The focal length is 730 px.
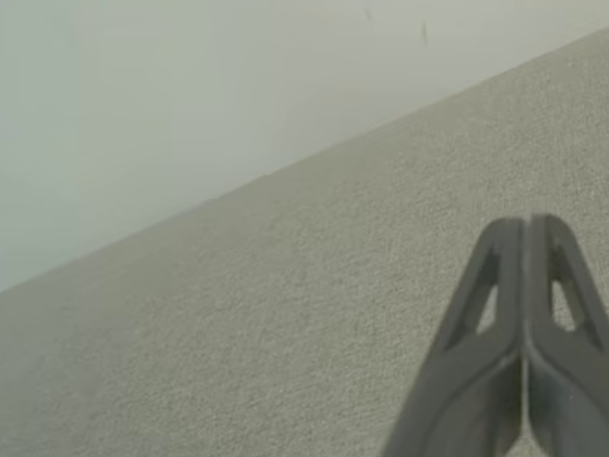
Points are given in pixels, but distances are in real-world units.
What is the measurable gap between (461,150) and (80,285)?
0.285 meters

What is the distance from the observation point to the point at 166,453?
324 millimetres

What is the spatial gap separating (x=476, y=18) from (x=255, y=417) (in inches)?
16.55

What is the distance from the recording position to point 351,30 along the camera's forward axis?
2.096 ft

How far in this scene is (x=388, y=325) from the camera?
29.8 cm

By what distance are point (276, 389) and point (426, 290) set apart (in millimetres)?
71

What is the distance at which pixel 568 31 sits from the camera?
1.919ft

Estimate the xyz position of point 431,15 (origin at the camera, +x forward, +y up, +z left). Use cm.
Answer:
(61.1, 18.1, -10.3)

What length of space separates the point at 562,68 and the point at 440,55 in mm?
234

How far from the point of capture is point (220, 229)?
48.6 centimetres

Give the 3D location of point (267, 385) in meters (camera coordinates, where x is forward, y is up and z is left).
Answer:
(0.316, -0.064, 0.014)

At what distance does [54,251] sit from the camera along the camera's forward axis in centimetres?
85.8

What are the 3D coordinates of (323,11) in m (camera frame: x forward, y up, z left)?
(0.637, 0.184, -0.016)

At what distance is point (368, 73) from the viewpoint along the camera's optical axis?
65.7 cm

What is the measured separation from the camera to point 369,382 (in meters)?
0.278

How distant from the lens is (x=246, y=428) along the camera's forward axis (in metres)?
0.303
